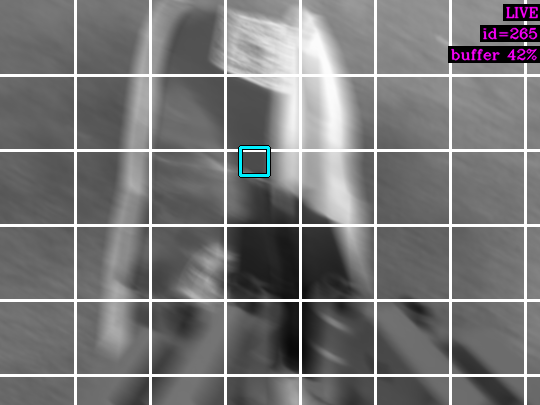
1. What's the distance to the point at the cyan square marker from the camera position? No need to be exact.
0.14 metres
